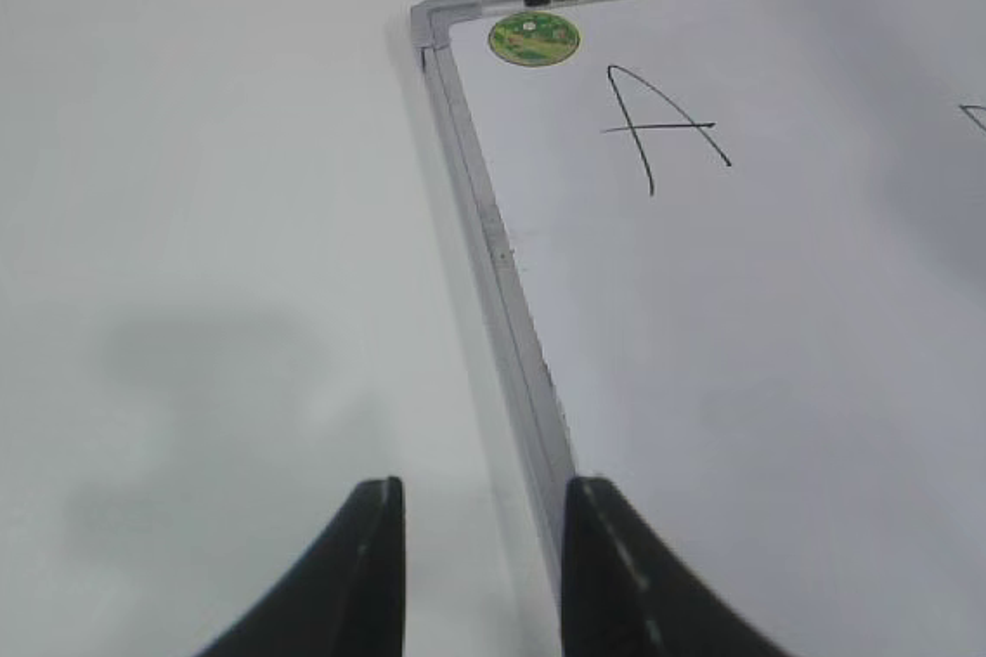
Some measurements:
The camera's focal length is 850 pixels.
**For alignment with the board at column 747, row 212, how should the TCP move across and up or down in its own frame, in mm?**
right 147; down 39

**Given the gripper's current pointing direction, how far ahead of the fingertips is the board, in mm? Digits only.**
356

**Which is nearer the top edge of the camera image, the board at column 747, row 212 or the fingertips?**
the board at column 747, row 212

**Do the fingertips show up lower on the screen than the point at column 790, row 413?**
yes

